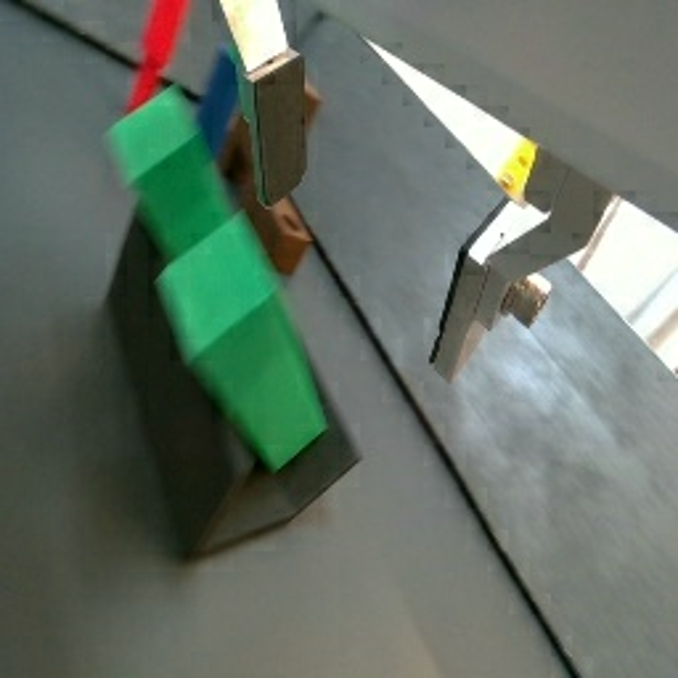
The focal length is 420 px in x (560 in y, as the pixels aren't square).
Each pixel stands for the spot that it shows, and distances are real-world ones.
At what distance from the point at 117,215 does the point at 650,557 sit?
0.413 metres

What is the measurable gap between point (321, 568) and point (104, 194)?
22.4 cm

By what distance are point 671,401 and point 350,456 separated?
30.2cm

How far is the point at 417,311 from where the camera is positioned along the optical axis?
394 millimetres

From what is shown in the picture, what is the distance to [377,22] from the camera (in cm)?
7.4

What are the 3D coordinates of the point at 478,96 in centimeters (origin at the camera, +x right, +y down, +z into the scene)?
(2.4, -3.0, 6.8)

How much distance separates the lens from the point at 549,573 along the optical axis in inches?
11.84

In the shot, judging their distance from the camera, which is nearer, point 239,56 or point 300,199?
point 239,56

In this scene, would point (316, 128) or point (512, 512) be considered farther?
point (316, 128)

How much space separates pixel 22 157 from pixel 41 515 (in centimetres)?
18.3

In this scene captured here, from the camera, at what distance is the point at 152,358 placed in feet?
0.609

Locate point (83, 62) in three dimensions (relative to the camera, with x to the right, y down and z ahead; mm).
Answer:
(-219, -186, 363)

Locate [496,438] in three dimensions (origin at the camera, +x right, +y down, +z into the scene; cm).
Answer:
(13.7, 6.0, 34.1)

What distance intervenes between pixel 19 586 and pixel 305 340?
0.215m

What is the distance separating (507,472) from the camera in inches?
13.00

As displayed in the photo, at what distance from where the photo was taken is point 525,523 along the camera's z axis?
0.315 m

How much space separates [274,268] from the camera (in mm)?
354

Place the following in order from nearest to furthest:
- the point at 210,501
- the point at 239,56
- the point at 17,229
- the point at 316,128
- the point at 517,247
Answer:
the point at 517,247 < the point at 239,56 < the point at 210,501 < the point at 17,229 < the point at 316,128

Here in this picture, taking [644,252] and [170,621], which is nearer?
[170,621]

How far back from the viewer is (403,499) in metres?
0.281

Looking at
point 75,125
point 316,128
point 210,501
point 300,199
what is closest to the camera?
point 210,501

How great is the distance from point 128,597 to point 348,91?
496 millimetres

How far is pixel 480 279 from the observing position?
10.4 centimetres
